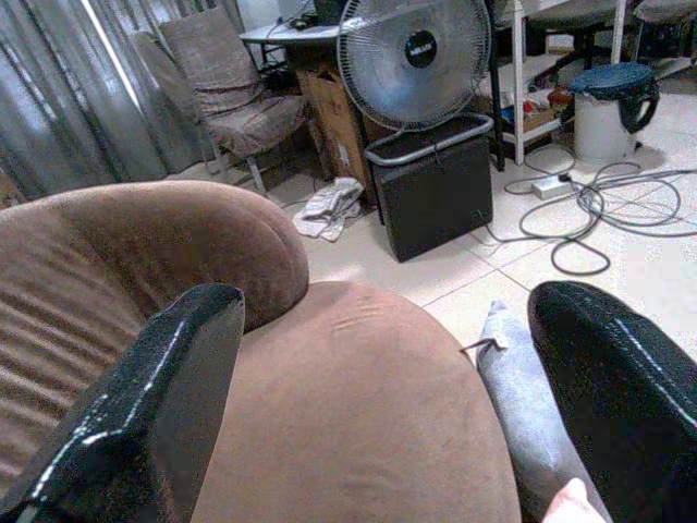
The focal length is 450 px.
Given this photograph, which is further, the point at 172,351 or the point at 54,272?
the point at 54,272

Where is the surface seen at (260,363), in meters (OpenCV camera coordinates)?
(-0.142, 0.164, 0.727)

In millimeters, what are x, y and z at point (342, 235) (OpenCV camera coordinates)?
(-24, -100, 1729)

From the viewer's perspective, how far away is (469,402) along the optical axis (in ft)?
1.918

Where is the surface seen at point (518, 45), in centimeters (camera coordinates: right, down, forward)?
(60.6, -77.1, 159.0)

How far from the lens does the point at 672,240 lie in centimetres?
127.2

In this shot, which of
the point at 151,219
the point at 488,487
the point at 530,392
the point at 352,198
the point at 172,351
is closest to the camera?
the point at 172,351

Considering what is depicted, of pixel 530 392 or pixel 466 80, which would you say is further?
pixel 466 80

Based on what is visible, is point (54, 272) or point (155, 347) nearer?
point (155, 347)

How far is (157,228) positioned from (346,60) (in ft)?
2.779

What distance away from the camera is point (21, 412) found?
0.541 metres

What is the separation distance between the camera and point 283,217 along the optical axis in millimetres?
830

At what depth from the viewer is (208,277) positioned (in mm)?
760

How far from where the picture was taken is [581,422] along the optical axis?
8.4 cm

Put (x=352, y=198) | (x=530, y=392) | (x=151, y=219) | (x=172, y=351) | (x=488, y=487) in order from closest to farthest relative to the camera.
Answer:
(x=172, y=351), (x=488, y=487), (x=530, y=392), (x=151, y=219), (x=352, y=198)

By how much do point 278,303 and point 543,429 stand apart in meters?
0.482

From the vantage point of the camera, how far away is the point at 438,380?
610mm

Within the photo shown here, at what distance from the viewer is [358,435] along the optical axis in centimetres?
54.9

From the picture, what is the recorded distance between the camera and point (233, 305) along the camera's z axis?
9.6 centimetres

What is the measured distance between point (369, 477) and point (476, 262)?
1.004 m

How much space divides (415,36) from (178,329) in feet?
4.494

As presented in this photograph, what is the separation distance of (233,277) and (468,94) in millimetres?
995

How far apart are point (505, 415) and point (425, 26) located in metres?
1.108
